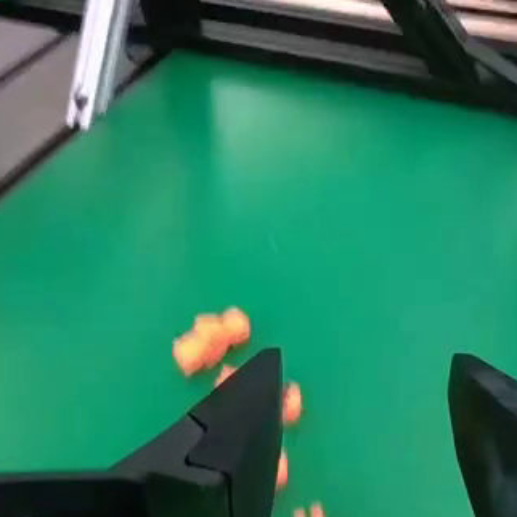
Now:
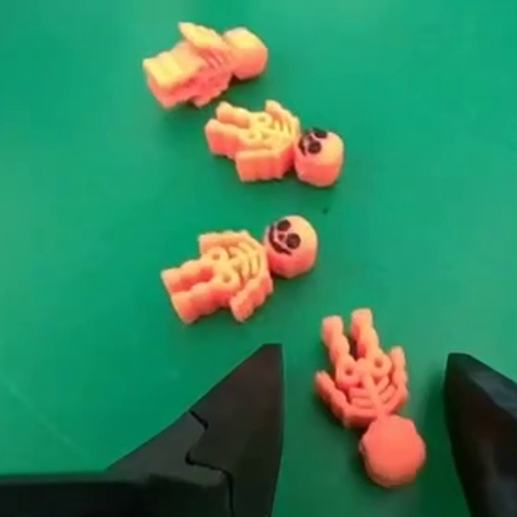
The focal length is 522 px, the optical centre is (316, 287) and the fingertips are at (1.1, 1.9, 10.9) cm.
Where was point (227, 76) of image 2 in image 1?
[225, 345]
